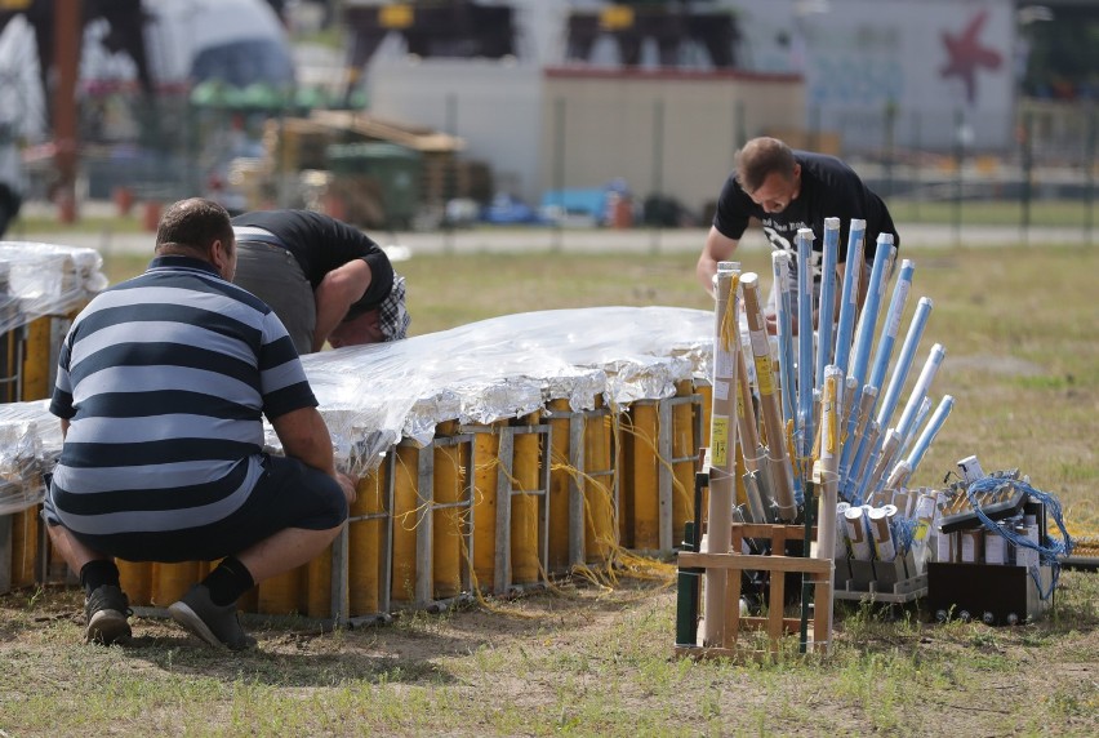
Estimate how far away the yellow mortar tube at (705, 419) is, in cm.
1550.8
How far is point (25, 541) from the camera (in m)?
13.180
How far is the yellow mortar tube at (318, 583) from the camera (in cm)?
1234.4
